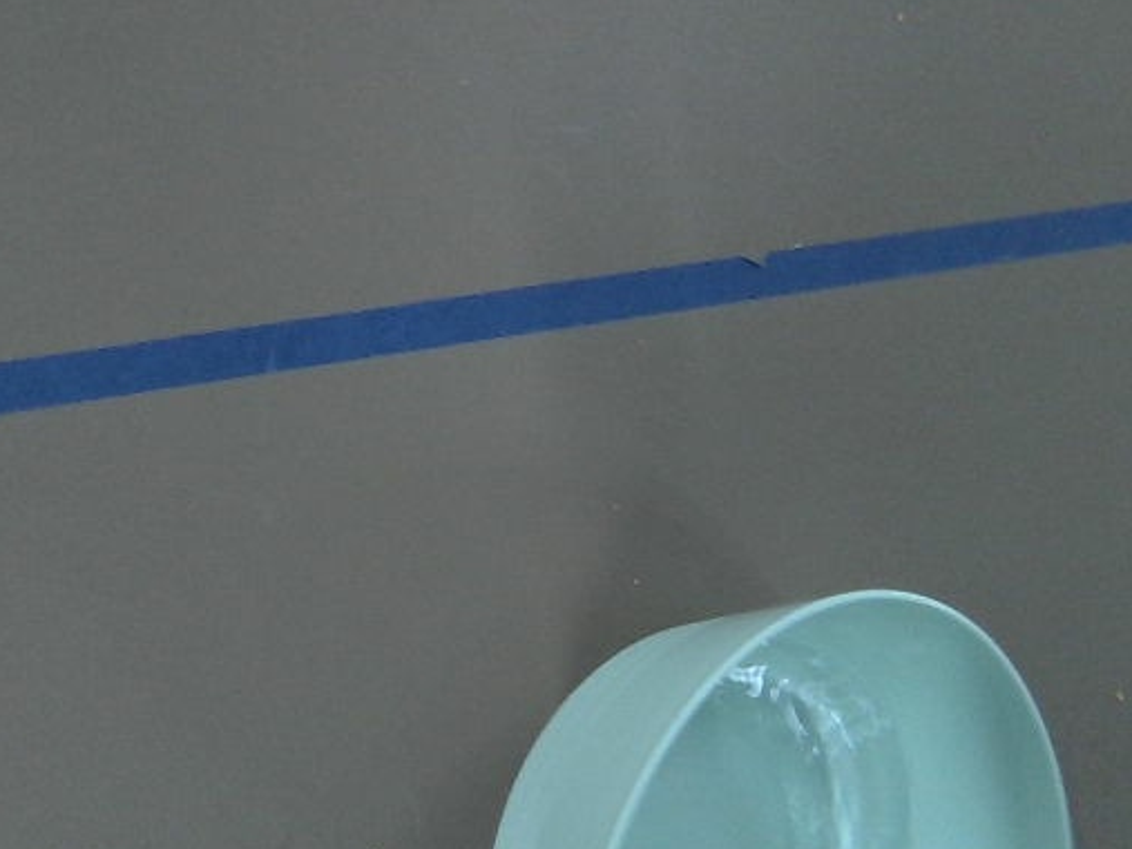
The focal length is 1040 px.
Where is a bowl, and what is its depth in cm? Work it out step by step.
Location: (791, 794)
Opposite edges: (514, 786), (1061, 786)
Apparent size = 1061 - 514 = 547 px
True size: about 11.2 cm
Distance from the camera = focal length * true size / apparent size = 1040 * 11.2 / 547 = 21.3 cm
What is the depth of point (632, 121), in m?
0.23
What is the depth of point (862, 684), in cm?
21.5
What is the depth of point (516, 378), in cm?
22.4
